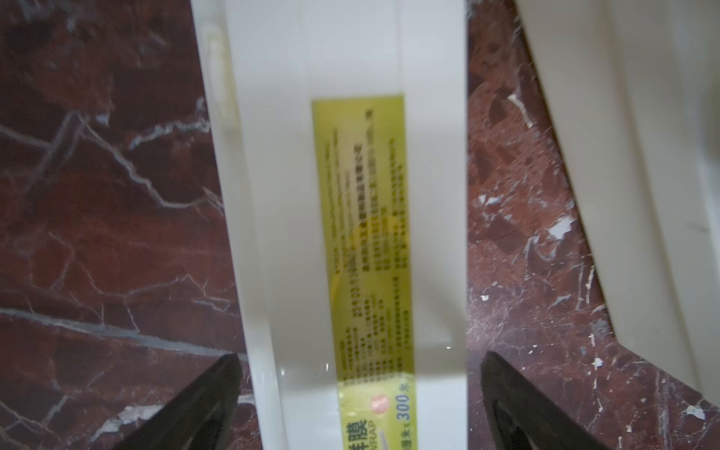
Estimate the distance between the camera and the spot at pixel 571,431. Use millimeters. 60
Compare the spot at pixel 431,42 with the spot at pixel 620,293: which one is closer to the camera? spot at pixel 431,42
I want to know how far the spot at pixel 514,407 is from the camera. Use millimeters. 74
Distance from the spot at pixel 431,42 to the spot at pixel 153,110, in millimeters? 165
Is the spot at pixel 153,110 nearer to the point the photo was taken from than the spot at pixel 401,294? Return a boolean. False
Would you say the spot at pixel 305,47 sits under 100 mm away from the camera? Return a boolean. True
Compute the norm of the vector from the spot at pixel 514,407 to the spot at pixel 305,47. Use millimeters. 118
